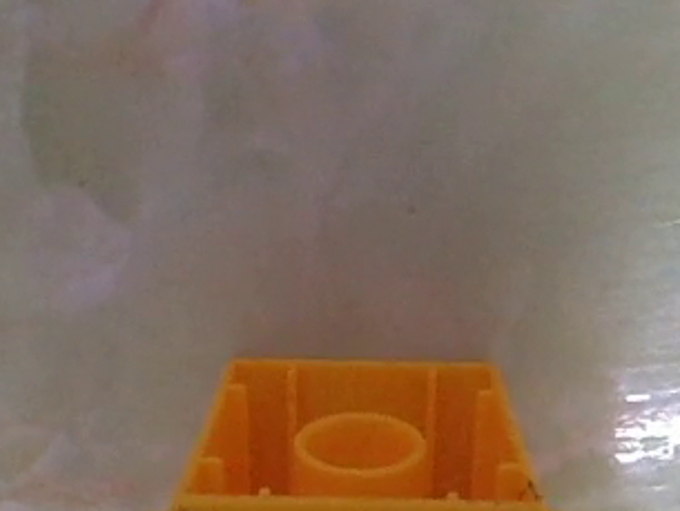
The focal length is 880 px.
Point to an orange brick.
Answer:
(362, 465)

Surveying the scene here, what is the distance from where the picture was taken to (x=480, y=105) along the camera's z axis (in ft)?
0.312

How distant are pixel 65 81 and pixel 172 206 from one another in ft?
0.059

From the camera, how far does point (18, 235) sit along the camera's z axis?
0.101 metres

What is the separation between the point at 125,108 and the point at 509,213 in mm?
44

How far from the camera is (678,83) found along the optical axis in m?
0.094

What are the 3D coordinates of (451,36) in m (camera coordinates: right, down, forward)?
(0.012, -0.024, 0.093)

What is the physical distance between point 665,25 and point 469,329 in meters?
0.040

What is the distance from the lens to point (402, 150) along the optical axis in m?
0.097

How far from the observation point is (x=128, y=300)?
10.3 cm

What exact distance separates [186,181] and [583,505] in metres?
0.061

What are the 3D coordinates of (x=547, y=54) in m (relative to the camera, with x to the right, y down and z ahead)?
(0.022, -0.022, 0.094)

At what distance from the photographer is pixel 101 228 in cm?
10.0

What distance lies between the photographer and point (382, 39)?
0.308 ft

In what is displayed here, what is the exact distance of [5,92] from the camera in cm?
9.7
